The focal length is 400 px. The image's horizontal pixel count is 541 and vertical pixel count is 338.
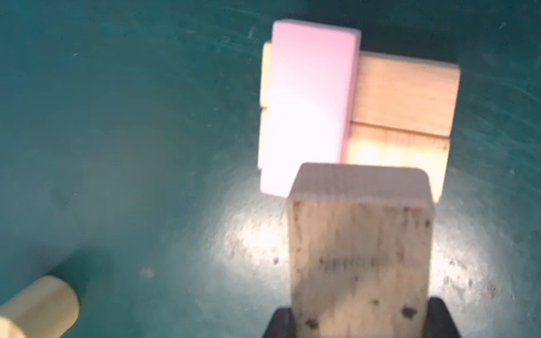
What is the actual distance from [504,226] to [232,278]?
0.128m

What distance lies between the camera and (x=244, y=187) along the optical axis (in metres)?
0.194

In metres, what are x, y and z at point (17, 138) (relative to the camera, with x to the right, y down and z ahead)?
(-0.122, -0.017, 0.227)

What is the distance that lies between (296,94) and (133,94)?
3.59 inches

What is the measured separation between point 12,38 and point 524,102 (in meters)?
0.230

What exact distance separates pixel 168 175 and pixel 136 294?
67 mm

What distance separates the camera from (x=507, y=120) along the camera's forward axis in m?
0.144

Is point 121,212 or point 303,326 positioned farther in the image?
point 121,212

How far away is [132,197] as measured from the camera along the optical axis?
0.708 feet

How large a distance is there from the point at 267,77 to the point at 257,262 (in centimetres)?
9.0

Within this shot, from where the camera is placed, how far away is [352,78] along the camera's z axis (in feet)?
0.430

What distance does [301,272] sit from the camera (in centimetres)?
8.7

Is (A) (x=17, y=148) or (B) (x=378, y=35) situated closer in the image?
(B) (x=378, y=35)

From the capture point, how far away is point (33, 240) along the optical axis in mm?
246

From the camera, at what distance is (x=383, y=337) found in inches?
3.43

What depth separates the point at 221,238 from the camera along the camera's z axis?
0.207m

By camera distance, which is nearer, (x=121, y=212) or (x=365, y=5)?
(x=365, y=5)

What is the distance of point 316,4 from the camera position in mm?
154

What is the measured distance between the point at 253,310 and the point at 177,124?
0.304 feet

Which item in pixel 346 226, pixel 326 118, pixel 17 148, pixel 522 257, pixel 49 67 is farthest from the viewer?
pixel 17 148

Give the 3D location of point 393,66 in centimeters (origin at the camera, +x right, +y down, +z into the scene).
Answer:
(4.1, -3.2, 12.6)

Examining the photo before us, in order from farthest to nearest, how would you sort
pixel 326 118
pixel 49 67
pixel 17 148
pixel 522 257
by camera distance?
1. pixel 17 148
2. pixel 49 67
3. pixel 522 257
4. pixel 326 118

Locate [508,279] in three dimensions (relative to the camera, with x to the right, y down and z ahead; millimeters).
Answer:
(103, 44, 167)
